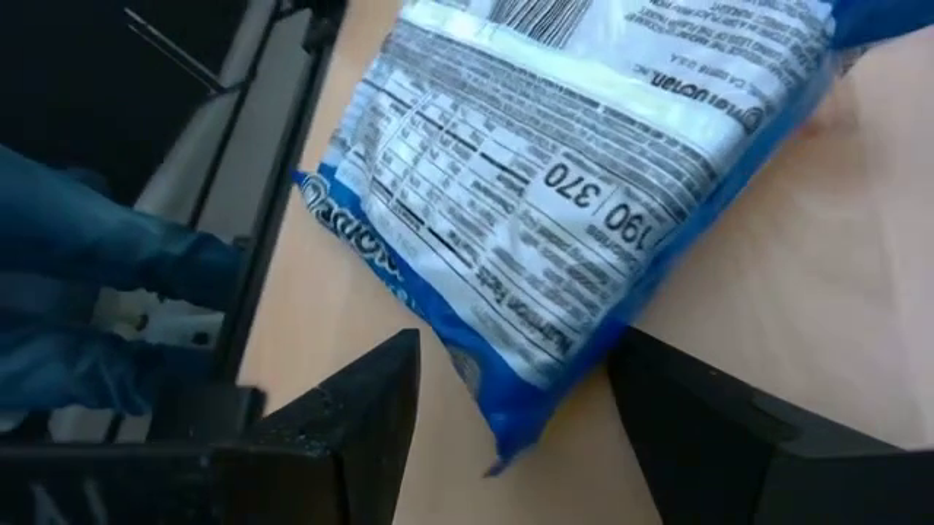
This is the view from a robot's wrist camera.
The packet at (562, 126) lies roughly 5.0 cm from the fingertips.
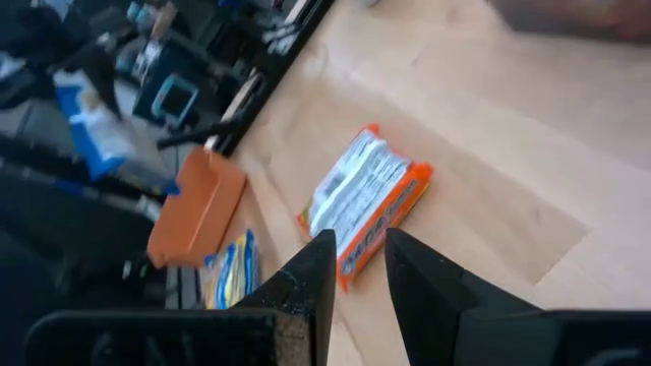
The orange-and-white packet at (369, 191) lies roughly 20.0 cm from the fingertips.
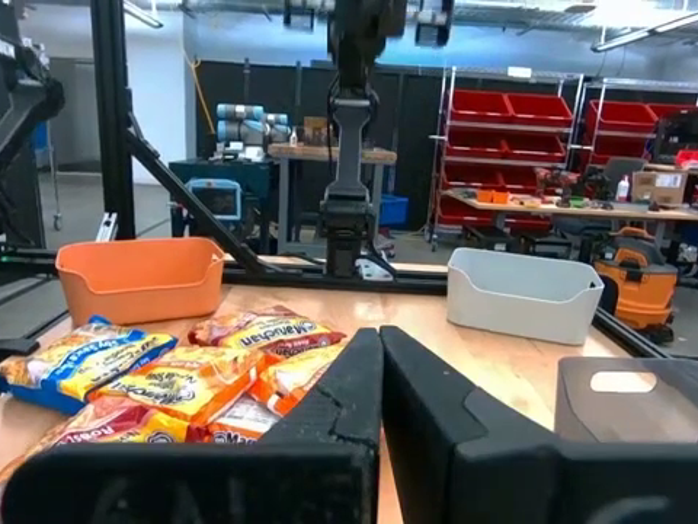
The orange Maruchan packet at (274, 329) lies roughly 41.2 cm from the fingertips.
